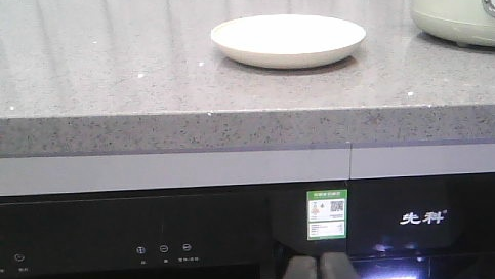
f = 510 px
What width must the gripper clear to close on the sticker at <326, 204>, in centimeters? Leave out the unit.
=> 4.2
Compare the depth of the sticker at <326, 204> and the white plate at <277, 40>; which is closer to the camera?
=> sticker
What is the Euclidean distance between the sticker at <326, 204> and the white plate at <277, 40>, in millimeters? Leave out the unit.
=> 257
